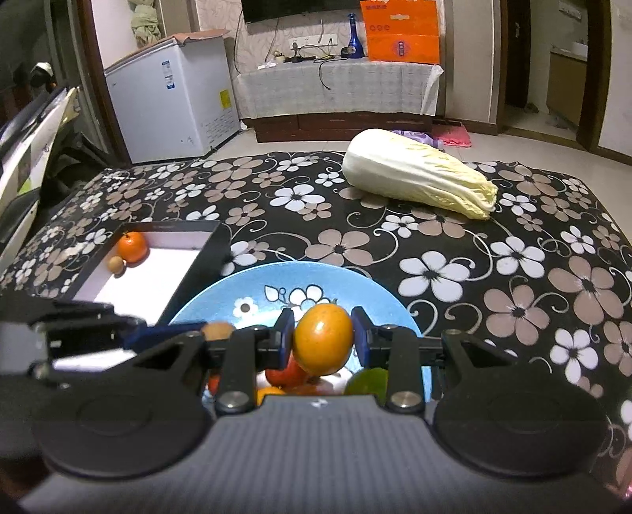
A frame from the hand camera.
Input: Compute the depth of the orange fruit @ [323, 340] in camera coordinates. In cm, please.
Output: 11.6
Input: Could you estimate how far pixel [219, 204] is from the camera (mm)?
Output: 431
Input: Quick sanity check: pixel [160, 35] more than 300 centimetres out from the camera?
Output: no
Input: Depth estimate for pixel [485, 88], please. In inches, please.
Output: 62.9
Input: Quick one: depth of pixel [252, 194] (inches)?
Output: 17.5
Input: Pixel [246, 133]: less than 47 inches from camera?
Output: no
